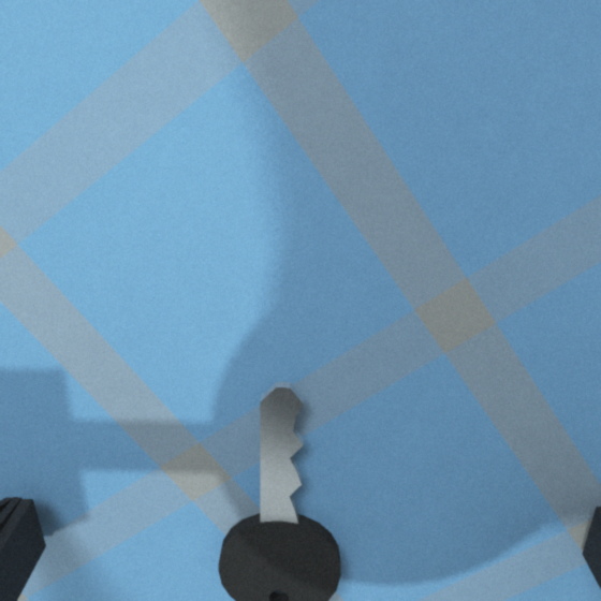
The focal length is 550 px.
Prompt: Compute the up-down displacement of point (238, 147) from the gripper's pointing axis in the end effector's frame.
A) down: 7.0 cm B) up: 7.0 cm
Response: B) up: 7.0 cm

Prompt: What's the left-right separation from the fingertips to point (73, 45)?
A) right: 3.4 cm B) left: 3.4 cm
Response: B) left: 3.4 cm

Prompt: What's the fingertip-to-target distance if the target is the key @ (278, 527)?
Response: 0.6 cm.

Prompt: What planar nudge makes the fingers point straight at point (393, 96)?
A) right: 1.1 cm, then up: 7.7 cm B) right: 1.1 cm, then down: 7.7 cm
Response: A) right: 1.1 cm, then up: 7.7 cm

